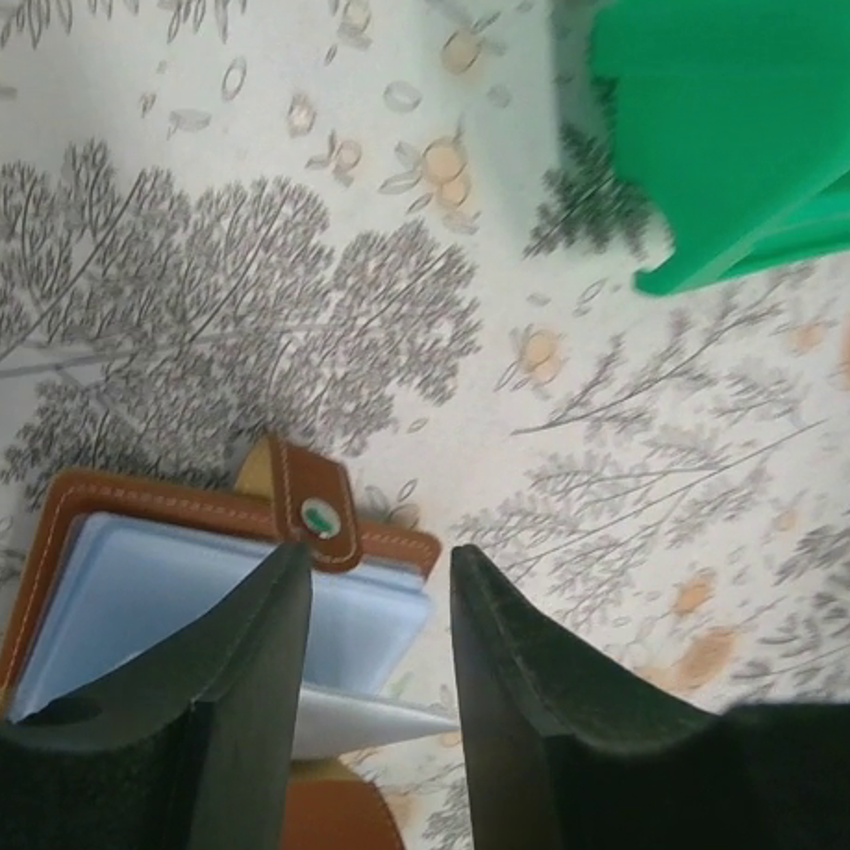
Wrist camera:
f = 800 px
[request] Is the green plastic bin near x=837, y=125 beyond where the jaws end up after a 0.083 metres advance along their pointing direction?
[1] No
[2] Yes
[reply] 1
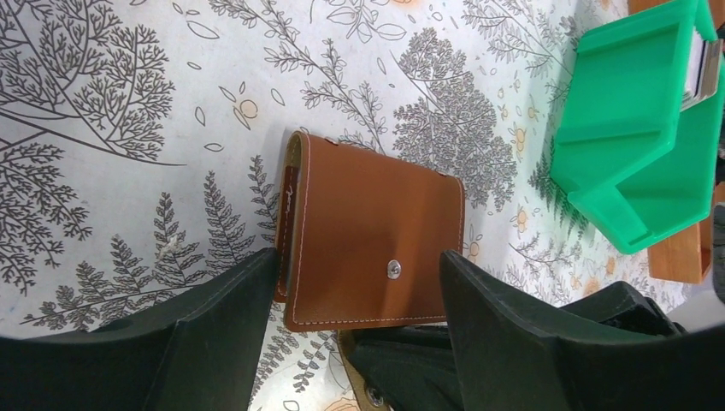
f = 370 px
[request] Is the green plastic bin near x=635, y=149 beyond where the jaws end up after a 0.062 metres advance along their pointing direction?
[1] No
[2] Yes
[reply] 2
